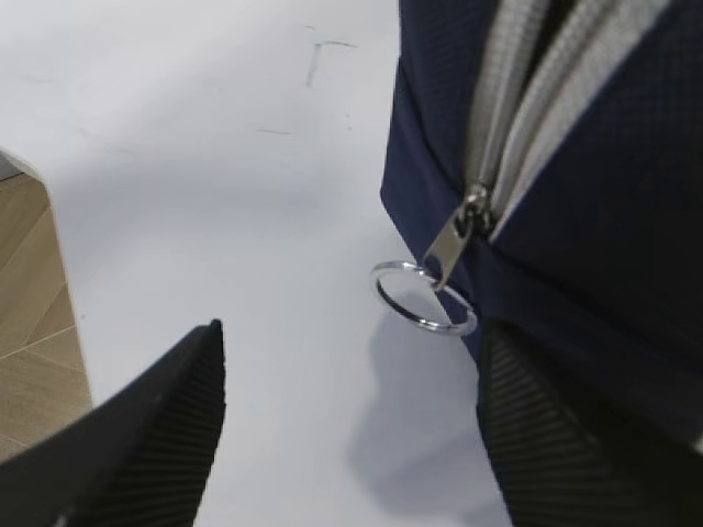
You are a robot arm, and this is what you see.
Operator: How far away does the spot at pixel (49, 397) sit from the point where this was shot? I need it in inches. Just the number.
Robot: 38.7
Operator: At what distance from the camera does the spot at pixel (275, 66) appear? I need it in inches. Just the number.
Robot: 10.9
Operator: How distant is the spot at pixel (275, 66) from the spot at pixel (282, 324)? I need it in inches. Just the number.
Robot: 5.6
Operator: So how far away from us is the spot at pixel (319, 131) in this picture? I need it in inches. Just the number.
Robot: 10.0
